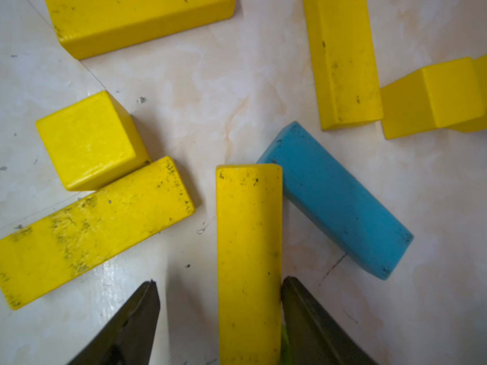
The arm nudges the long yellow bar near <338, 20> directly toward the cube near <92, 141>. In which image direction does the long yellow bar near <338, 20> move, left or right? left
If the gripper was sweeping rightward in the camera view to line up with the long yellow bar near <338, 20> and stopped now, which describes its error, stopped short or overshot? stopped short
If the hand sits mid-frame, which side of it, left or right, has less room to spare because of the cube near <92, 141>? left
